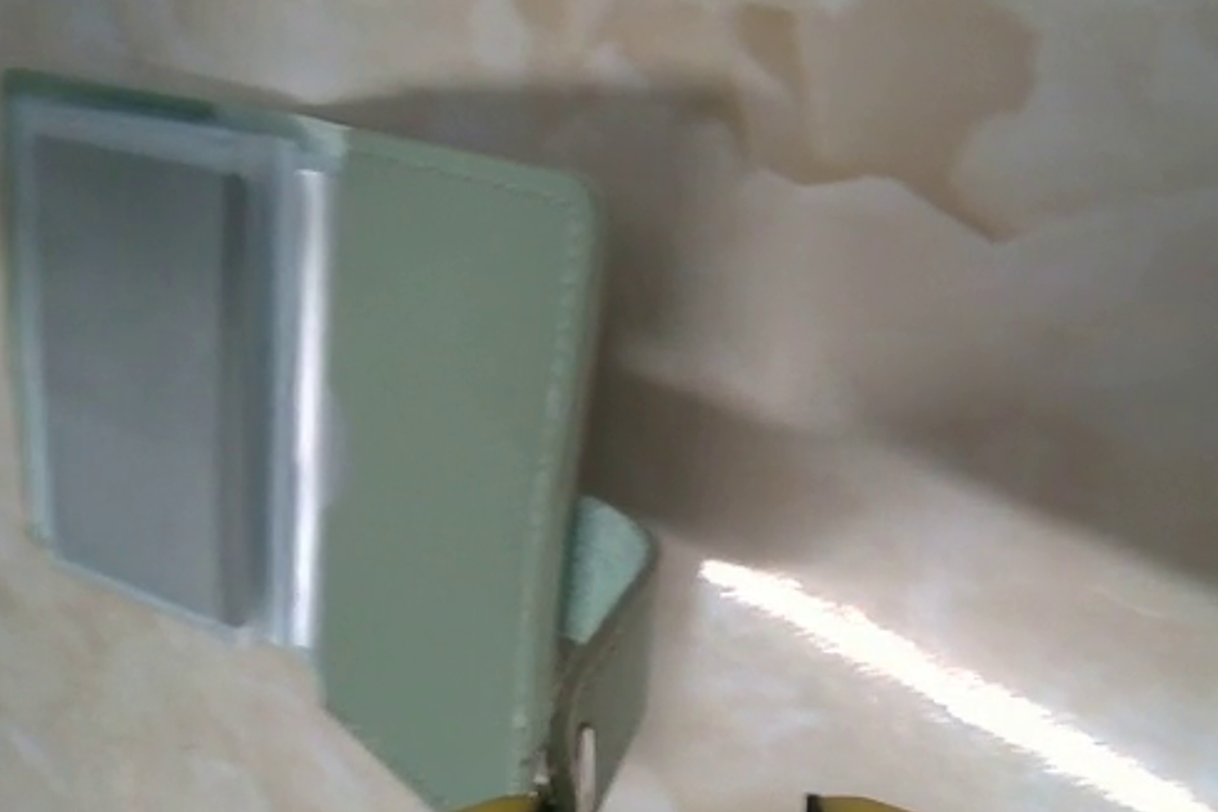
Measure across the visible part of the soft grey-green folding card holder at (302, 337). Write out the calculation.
Actual size ≈ 10.3 cm
Opposite edges: (330, 123), (330, 706)
Size in the image = 706 − 123 = 583 px
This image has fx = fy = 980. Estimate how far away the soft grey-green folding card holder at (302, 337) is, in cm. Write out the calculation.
Depth = focal length × actual size / size in the image = 980 × 10.3 / 583 = 17.3 cm
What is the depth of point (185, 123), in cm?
17.5
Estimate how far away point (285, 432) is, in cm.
17.8
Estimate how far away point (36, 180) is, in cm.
18.7
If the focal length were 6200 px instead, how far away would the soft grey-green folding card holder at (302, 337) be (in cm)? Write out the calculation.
Depth = focal length × actual size / size in the image = 6200 × 10.3 / 583 = 109.5 cm
